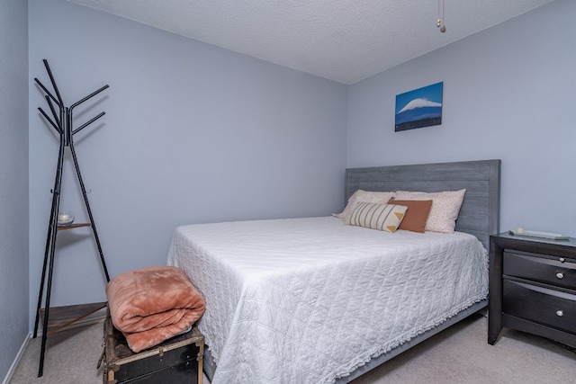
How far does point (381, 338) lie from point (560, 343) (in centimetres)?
153

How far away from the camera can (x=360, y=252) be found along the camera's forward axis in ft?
5.11

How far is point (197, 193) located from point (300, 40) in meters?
1.75

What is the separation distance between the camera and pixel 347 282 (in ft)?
4.58

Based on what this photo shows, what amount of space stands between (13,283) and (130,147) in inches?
47.2

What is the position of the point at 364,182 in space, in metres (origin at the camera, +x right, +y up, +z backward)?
(0.94, 0.12, -3.38)

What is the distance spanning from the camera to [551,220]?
205 cm

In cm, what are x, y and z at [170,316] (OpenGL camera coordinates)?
(-58, -61, -135)

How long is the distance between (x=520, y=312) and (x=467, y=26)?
2288mm

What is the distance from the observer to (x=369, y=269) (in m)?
1.48

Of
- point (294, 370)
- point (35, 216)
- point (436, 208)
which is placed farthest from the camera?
point (436, 208)

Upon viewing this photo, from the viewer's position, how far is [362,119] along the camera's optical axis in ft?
11.7

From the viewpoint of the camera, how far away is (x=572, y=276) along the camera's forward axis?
5.38ft

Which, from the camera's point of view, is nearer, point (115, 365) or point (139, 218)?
point (115, 365)

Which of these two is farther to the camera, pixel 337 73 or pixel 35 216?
pixel 337 73

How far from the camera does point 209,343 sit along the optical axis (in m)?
1.40

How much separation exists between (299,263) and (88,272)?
191 centimetres

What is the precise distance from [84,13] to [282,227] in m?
2.32

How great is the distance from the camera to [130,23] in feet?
7.61

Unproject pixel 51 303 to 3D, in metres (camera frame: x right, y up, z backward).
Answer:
(-1.80, -0.85, -2.09)

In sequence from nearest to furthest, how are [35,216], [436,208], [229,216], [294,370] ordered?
[294,370] → [35,216] → [436,208] → [229,216]

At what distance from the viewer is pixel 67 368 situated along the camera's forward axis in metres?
1.66

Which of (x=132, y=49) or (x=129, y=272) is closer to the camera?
(x=129, y=272)
